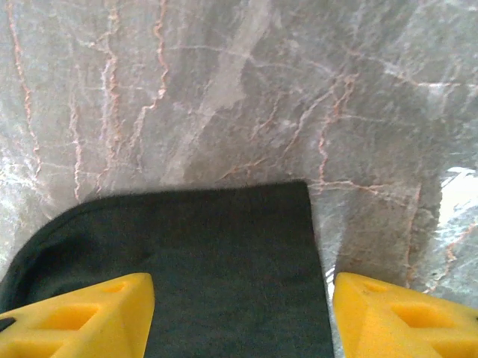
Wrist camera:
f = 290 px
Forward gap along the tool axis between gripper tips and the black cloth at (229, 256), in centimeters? About 0.9 cm
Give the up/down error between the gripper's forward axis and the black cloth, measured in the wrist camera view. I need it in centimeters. Up 0.5 cm
